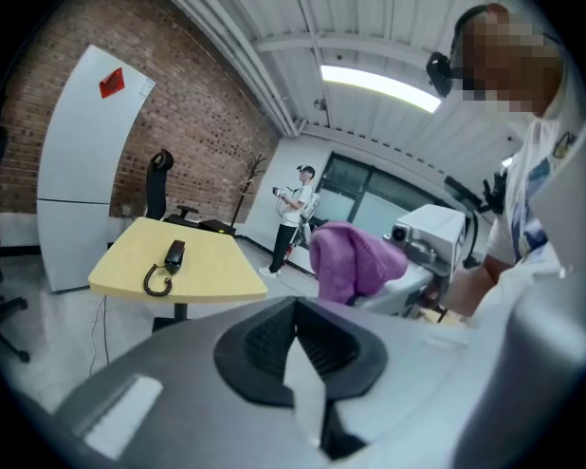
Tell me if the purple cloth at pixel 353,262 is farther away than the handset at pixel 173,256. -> no
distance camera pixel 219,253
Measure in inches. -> 26.7 in
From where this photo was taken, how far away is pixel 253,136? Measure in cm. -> 211.5 cm
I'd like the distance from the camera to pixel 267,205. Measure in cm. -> 298.1 cm
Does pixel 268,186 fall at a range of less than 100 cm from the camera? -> no
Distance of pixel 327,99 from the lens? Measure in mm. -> 1662 mm
